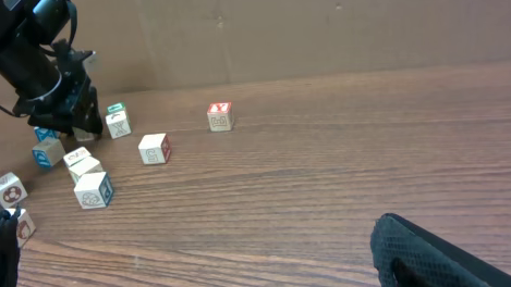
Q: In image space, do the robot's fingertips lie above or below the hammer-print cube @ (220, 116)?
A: In the picture, the robot's fingertips are below the hammer-print cube @ (220, 116).
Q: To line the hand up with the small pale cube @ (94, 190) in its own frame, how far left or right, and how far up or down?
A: To line the gripper up with the small pale cube @ (94, 190) in its own frame, it should move 124 mm to the left and 184 mm down.
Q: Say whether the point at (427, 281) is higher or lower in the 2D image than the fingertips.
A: In the 2D image, the point at (427, 281) appears lower than the fingertips.
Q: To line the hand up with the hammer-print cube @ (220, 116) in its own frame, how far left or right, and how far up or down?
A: The gripper should go 21 mm to the right and 155 mm down.
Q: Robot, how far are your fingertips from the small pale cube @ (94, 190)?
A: Around 330 mm, I'd say.
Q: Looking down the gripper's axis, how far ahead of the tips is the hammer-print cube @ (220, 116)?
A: The hammer-print cube @ (220, 116): 370 mm.
